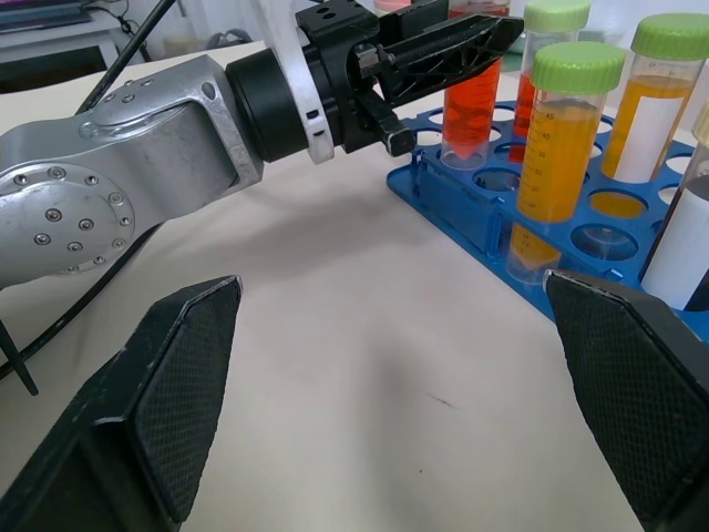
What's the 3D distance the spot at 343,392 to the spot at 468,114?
It's about 163 millimeters.
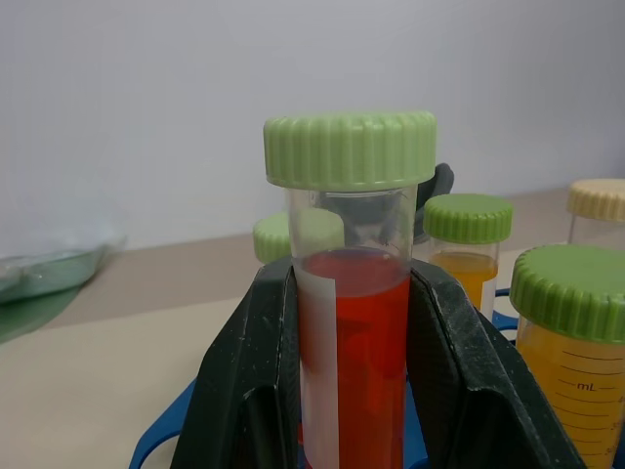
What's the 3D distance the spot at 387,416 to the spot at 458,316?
It's about 32 millimeters.
